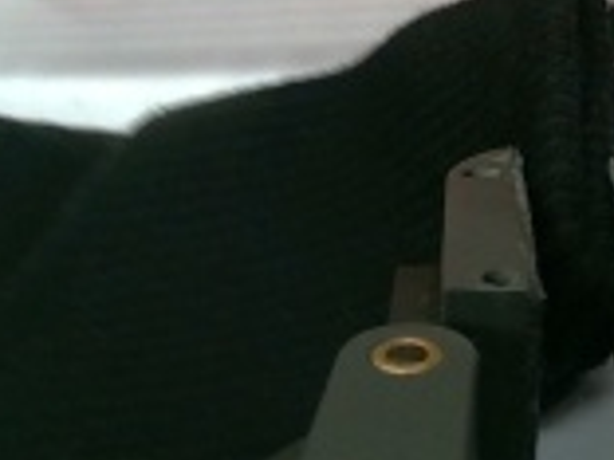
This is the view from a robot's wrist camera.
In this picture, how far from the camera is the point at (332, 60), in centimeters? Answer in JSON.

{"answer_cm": 17.9}

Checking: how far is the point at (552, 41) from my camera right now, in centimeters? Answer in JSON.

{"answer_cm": 10.7}

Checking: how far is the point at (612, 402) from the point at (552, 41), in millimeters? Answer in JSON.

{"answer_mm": 47}

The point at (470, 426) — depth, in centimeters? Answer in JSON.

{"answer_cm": 6.2}

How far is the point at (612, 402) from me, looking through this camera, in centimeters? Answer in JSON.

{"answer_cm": 10.3}

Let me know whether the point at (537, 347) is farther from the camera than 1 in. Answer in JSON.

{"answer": true}

